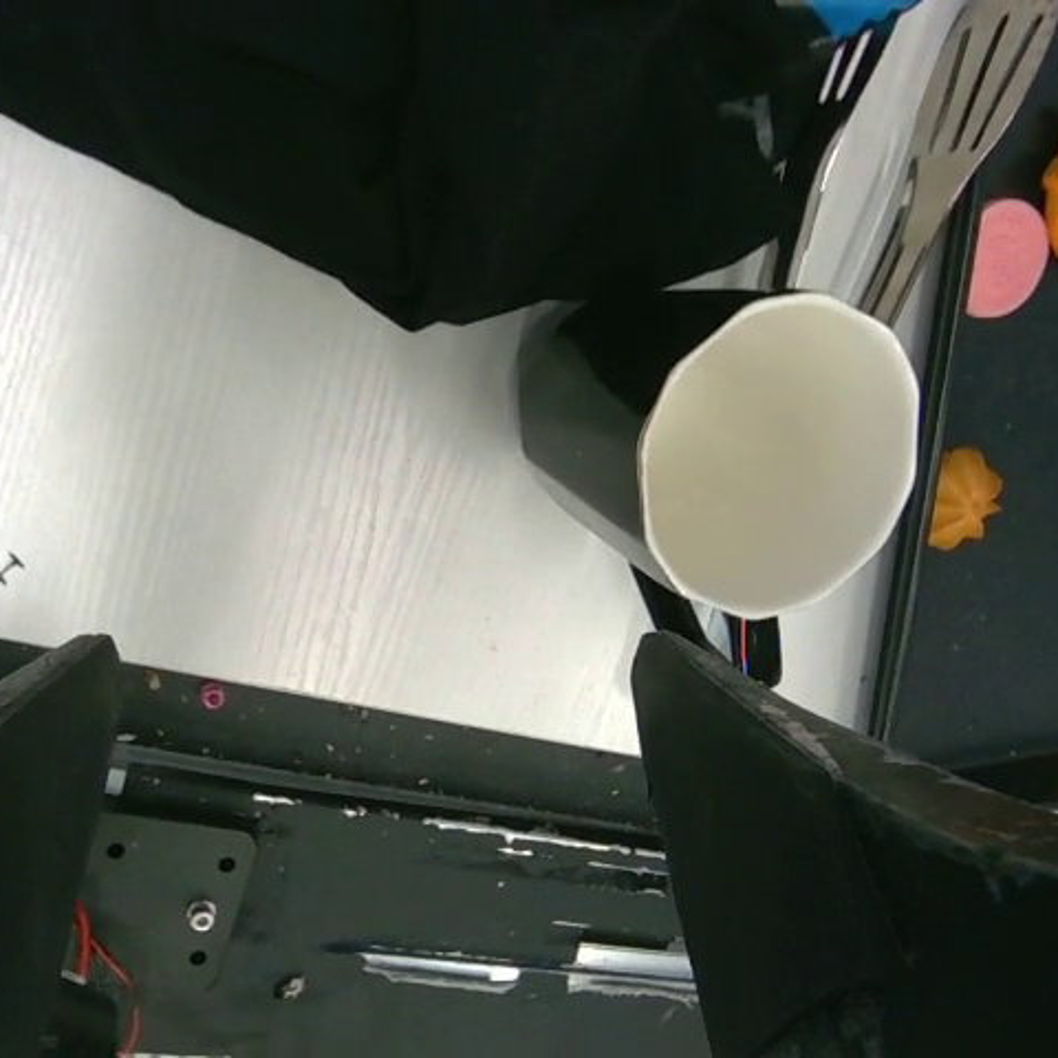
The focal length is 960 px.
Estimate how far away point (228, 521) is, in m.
0.32
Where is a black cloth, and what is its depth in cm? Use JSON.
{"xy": [492, 155], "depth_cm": 24.0}
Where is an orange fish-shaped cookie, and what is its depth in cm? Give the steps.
Location: (966, 479)
Opposite edges: (960, 544), (976, 450)
Size in pixels = sqrt((976 - 960)^2 + (544 - 450)^2) = 95 px
Physical size ≈ 3.9 cm
Distance = focal length * physical size / size in pixels = 960 * 3.9 / 95 = 39.4 cm
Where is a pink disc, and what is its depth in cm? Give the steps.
Location: (1012, 232)
Opposite edges: (1000, 316), (1020, 201)
Size in pixels = sqrt((1020 - 1000)^2 + (316 - 201)^2) = 117 px
Physical size ≈ 4.3 cm
Distance = focal length * physical size / size in pixels = 960 * 4.3 / 117 = 35.3 cm
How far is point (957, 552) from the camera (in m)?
0.41
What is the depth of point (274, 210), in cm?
26.4
